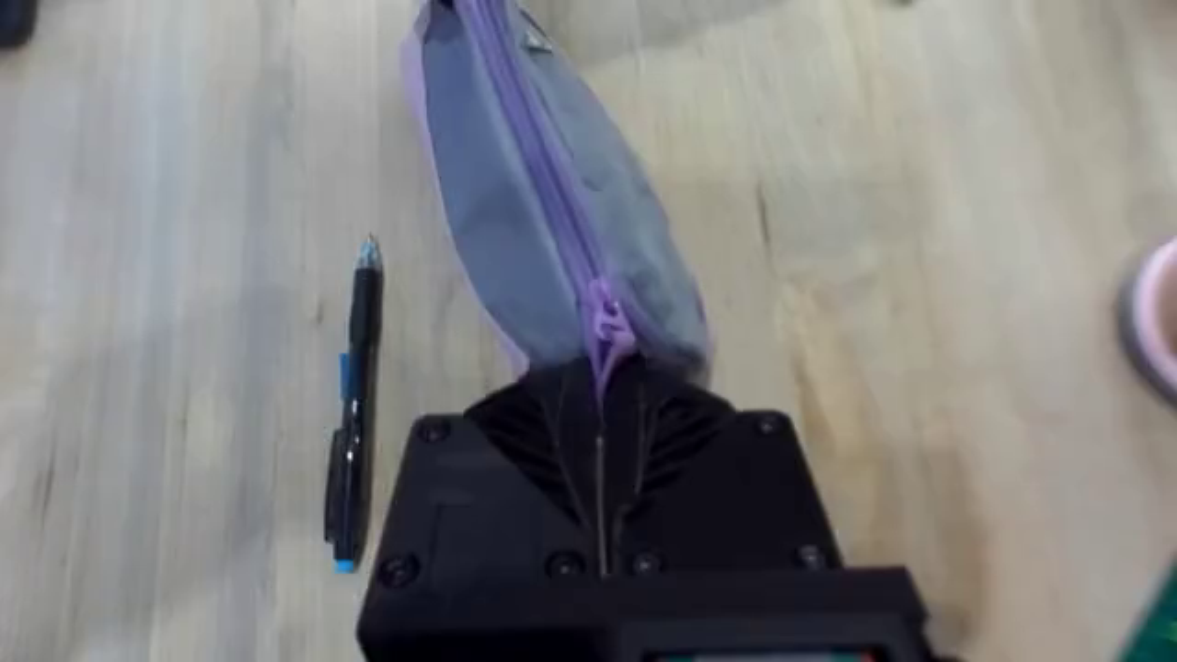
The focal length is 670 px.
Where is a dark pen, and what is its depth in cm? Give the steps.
Location: (350, 469)
Edges: (342, 570), (365, 242)
Size in the image = √((365 − 342)² + (570 − 242)²) = 329 px
Physical size ≈ 14.7 cm
Depth = focal length × physical size ÷ size in the image = 670 × 14.7 ÷ 329 = 29.9 cm
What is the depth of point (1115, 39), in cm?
32.3
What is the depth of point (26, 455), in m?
0.31
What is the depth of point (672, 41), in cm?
34.1
